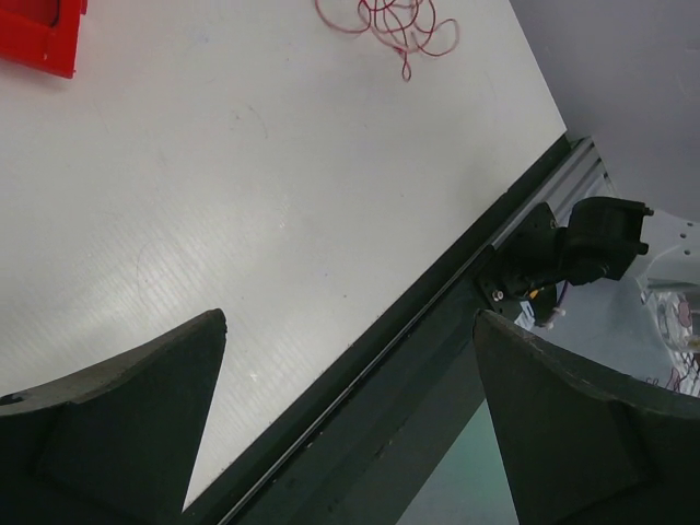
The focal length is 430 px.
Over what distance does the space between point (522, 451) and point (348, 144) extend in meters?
0.378

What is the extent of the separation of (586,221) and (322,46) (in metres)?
0.335

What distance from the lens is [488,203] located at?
554 mm

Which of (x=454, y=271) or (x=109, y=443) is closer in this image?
(x=109, y=443)

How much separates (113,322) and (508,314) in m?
0.442

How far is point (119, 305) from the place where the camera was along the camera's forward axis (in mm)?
310

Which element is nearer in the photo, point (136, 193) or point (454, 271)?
point (136, 193)

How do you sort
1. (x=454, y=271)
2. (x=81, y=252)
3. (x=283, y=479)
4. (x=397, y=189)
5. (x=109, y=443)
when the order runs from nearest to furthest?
(x=109, y=443) < (x=81, y=252) < (x=283, y=479) < (x=397, y=189) < (x=454, y=271)

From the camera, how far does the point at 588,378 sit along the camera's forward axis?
86 millimetres

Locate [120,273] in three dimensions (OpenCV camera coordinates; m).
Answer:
(-0.170, 0.003, 0.313)

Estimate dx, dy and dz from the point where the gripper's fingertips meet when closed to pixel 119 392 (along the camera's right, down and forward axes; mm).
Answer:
(-43, 7, -67)

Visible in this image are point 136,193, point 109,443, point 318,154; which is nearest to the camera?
point 109,443

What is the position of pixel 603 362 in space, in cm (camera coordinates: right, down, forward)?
(39.1, 14.5, 66.3)

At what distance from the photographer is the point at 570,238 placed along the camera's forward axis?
465 mm

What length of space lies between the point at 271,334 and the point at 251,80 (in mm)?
229

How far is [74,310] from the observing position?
29.4cm

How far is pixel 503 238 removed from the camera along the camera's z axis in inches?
22.05

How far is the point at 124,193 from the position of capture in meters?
0.320

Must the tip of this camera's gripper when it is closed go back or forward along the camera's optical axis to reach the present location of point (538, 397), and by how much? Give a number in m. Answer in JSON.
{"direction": "back", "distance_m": 0.052}

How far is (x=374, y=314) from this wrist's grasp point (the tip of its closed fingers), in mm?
289

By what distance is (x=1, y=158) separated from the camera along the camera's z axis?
0.281 metres

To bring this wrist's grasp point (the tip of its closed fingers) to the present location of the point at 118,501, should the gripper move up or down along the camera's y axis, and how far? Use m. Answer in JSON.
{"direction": "down", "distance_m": 0.028}

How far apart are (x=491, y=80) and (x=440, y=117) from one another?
0.130 m

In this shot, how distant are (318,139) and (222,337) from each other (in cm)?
31.3

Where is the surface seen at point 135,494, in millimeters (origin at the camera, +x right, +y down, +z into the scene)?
(-45, 47, 88)

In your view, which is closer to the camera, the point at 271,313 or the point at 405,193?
the point at 271,313

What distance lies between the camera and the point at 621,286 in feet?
2.364
